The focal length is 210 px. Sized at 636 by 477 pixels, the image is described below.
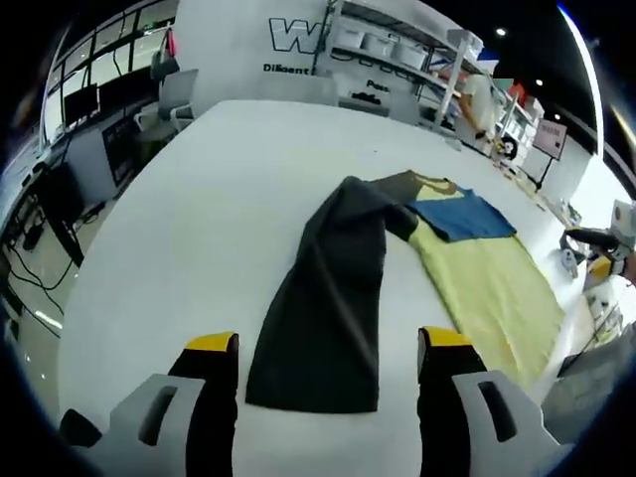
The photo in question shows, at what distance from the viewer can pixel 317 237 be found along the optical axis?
7.51 inches

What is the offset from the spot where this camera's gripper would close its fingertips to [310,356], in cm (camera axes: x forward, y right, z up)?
(0.7, -0.6, -3.2)

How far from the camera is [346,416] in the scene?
0.104 metres

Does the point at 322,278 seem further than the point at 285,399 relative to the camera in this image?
Yes

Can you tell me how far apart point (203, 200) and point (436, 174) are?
50.1 centimetres

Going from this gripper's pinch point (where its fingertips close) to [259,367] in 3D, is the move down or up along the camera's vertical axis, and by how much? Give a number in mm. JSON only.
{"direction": "down", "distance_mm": 36}

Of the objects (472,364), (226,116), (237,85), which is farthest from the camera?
(237,85)

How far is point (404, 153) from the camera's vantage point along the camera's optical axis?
1.668ft

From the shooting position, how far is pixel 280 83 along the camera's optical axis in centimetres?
85.1

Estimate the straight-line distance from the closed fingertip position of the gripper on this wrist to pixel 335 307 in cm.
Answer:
3.3

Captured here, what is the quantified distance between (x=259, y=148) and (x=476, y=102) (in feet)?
5.426

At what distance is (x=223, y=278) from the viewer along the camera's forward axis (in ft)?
0.537

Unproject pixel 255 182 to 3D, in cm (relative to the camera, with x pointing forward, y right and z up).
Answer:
(27.3, -9.2, 7.8)

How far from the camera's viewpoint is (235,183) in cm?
26.5

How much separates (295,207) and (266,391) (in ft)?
0.645

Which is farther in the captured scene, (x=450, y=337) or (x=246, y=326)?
(x=246, y=326)

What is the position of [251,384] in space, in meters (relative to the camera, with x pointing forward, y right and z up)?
(0.110, -0.047, -0.096)

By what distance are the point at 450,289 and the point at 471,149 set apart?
1516mm

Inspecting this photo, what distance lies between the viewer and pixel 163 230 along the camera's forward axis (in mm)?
184

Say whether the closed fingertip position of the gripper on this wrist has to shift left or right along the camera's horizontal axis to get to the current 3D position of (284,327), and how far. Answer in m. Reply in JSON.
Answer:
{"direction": "left", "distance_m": 0.025}

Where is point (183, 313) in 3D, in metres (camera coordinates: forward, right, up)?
(0.132, -0.110, -0.059)

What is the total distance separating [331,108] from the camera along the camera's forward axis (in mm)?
809

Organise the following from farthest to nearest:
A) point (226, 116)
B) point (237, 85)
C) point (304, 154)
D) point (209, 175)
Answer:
1. point (237, 85)
2. point (226, 116)
3. point (304, 154)
4. point (209, 175)

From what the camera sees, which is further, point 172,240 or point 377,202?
point 377,202

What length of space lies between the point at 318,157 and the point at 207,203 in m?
0.220

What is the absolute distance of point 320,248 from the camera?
0.603 feet

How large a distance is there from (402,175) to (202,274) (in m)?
0.372
